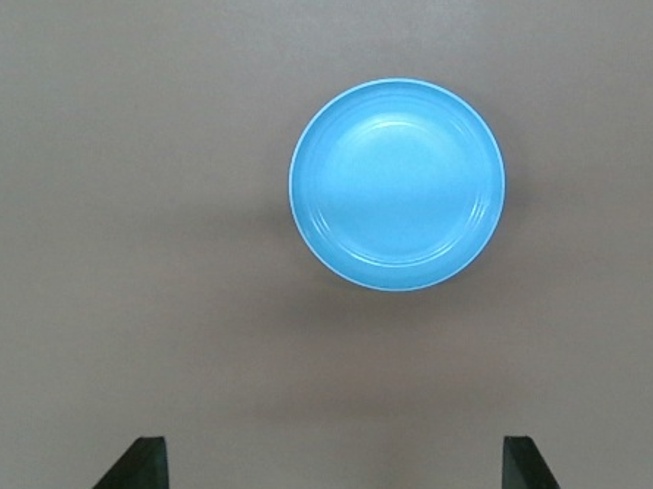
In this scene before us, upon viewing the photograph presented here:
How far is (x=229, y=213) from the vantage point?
1.833 ft

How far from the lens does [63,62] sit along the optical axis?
53.1cm

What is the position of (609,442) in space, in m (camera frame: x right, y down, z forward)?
(0.307, 0.215, 0.594)

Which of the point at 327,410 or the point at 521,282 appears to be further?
the point at 327,410

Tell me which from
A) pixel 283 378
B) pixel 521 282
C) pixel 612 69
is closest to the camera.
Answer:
pixel 612 69

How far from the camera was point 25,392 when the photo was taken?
628mm

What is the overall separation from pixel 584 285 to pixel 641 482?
0.247 meters

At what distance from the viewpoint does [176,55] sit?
20.53 inches

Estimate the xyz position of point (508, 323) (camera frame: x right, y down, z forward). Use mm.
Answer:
(185, 81, 566)

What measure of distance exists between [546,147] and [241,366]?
14.76 inches

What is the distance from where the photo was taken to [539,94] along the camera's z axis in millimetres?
506

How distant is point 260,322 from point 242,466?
0.172m

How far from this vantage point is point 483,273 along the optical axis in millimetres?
555

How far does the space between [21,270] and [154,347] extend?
15.1 cm

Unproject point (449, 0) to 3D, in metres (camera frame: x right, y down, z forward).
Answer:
(0.109, -0.215, 0.490)

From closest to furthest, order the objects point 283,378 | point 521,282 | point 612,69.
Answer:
point 612,69 < point 521,282 < point 283,378

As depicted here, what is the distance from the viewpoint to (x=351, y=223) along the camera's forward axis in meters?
0.546

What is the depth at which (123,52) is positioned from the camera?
52.4cm

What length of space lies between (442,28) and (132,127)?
0.299m

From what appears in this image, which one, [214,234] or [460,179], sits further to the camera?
[214,234]

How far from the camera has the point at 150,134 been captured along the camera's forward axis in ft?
1.783

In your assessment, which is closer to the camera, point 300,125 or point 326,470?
point 300,125

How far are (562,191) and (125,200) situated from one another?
0.421 m
